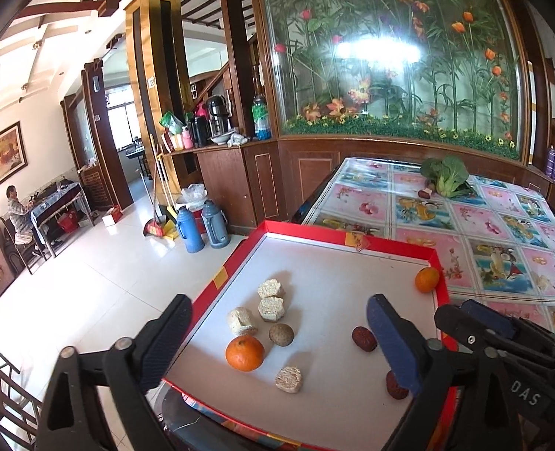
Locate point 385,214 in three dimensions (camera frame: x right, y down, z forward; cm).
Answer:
(20.5, -2.2, 39.6)

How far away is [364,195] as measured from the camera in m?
0.47

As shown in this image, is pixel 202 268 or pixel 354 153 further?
pixel 202 268

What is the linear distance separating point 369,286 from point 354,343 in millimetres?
82

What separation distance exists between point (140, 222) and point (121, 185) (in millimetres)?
1049

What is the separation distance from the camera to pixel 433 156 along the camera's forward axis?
1.06 m

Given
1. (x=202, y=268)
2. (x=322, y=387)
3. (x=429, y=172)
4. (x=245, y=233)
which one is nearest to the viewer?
(x=322, y=387)

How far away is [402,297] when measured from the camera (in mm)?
225

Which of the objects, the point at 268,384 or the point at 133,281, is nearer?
the point at 268,384

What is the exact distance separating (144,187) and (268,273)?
3.95 m

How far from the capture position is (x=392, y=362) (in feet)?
0.22

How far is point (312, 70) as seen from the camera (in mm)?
1172

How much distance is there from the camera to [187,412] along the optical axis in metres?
0.14

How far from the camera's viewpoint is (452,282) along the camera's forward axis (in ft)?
0.76

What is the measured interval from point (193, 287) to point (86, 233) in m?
2.36

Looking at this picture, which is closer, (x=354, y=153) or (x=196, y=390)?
(x=196, y=390)

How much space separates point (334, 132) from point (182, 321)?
4.648 ft

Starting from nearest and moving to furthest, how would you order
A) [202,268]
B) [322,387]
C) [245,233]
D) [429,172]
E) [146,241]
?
1. [322,387]
2. [429,172]
3. [202,268]
4. [245,233]
5. [146,241]

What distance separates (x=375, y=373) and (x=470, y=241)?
30.1 centimetres

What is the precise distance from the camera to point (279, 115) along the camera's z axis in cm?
137.6

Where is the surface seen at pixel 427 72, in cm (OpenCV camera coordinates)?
(87.7, -91.4, 89.1)

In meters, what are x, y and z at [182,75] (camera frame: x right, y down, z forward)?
(-0.869, -1.382, 1.622)

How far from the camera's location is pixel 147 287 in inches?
53.51
